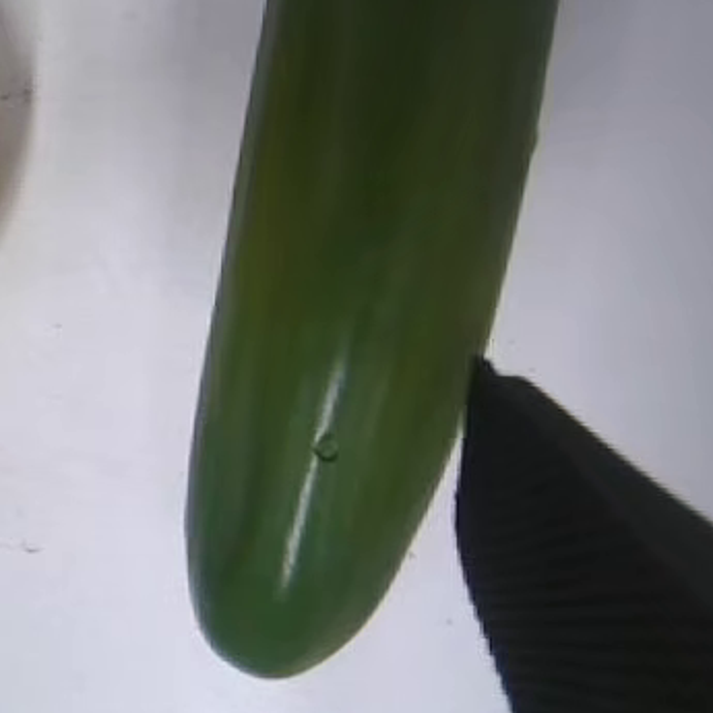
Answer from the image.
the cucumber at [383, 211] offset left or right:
Right 2.6 centimeters
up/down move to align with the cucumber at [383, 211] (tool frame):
Up 1.1 centimeters
